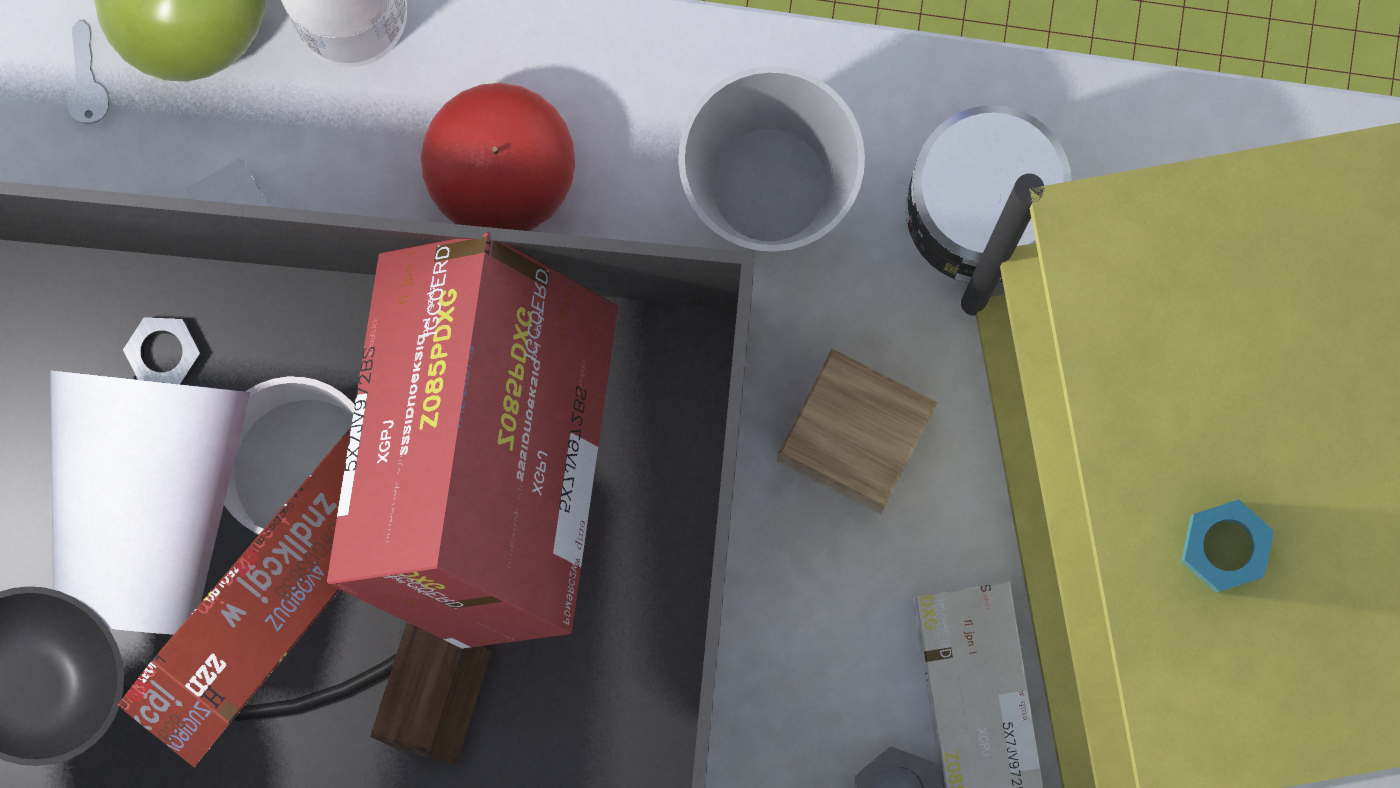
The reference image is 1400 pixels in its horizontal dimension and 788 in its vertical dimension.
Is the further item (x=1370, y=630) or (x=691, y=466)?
(x=691, y=466)

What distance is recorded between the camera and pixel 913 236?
271.4 cm

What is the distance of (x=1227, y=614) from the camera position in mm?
2236

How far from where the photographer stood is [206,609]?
2479 millimetres

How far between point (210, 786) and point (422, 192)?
304mm

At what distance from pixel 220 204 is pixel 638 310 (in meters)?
0.285

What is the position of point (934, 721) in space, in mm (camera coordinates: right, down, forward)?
(112, 156, 2689)

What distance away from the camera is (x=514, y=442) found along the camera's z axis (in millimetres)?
2507

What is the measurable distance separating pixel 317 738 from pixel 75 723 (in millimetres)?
190

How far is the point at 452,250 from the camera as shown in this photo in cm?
252.2

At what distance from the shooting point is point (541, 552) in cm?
251.2

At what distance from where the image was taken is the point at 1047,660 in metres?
2.699

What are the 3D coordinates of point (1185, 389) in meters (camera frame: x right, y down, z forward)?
(0.193, -0.002, 2.243)

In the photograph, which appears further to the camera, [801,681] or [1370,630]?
[801,681]

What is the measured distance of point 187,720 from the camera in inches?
96.91

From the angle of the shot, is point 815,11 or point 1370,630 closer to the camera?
point 1370,630

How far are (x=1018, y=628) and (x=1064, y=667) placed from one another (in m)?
0.034
